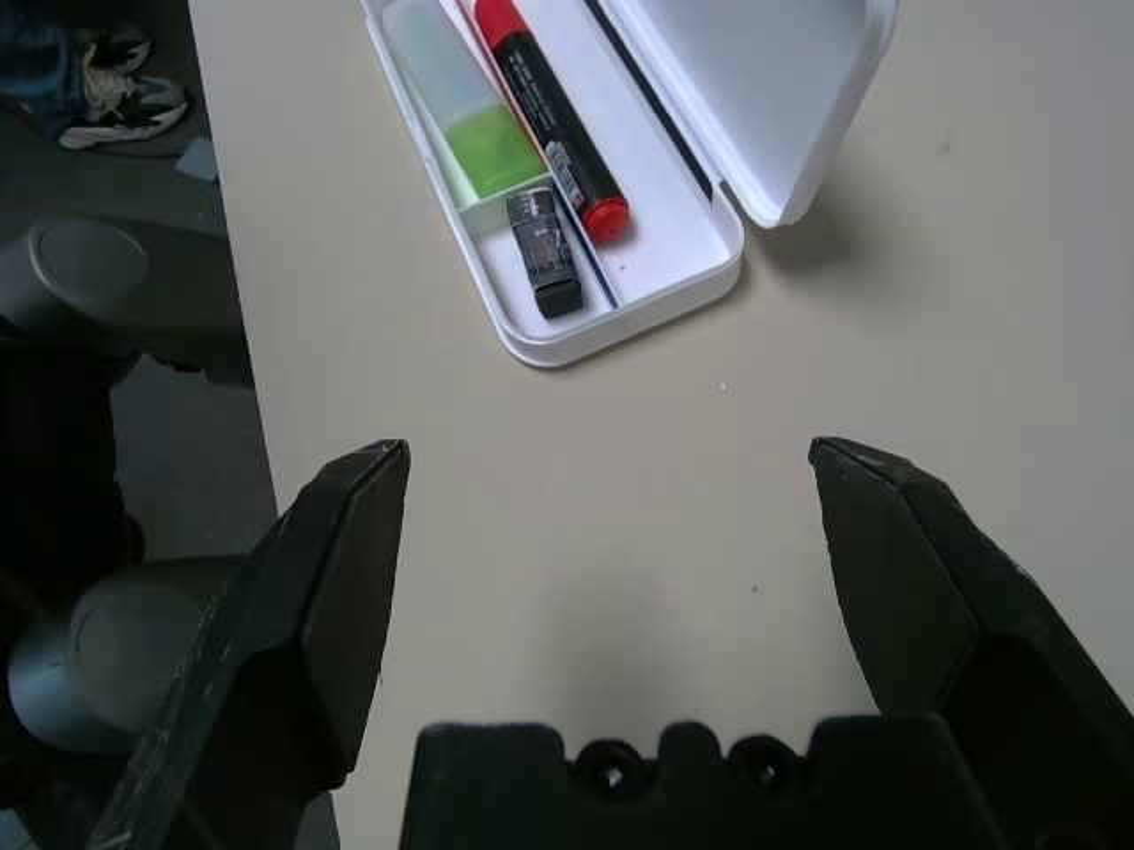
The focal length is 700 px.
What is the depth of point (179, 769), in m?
0.06
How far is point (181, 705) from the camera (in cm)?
6.9
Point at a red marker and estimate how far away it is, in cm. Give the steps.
Pixel: (589, 185)
Opposite edges: (532, 128), (570, 106)
Apparent span = sqrt((570 - 532)^2 + (128 - 106)^2) = 44 px
True span ≈ 1.6 cm
Depth = focal length * true span / apparent span = 700 * 1.6 / 44 = 25.5 cm
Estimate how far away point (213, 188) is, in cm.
124.5
